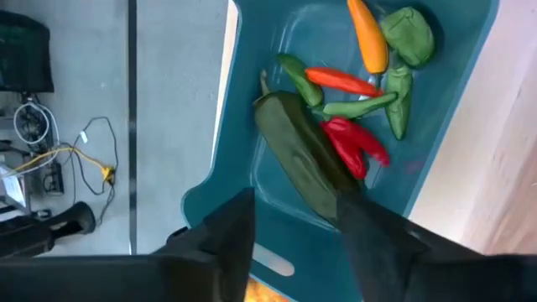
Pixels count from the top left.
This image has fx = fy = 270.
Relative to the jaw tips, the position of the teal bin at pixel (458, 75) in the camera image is higher.
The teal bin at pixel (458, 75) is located 0.093 metres from the end effector's fingertips.
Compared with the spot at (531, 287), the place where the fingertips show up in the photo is higher.
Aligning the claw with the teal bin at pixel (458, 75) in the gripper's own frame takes 0.074 metres right and 0.047 metres up.
